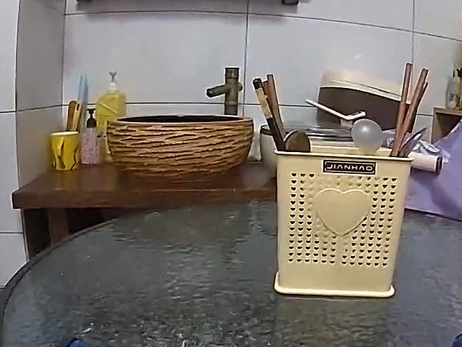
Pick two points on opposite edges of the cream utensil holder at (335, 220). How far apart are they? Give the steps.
Actual size: about 13.1 cm
Edge pixels: (278, 218), (401, 222)
Size in pixels = sqrt((401 - 278)^2 + (222 - 218)^2) = 123 px
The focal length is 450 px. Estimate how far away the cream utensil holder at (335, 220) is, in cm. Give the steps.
Depth = focal length * actual size / size in pixels = 450 * 13.1 / 123 = 47.9 cm
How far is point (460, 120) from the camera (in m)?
1.455
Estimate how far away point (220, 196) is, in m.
0.997
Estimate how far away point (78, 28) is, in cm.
125.8
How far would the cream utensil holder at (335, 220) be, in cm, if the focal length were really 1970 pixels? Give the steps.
Depth = focal length * actual size / size in pixels = 1970 * 13.1 / 123 = 209.8 cm
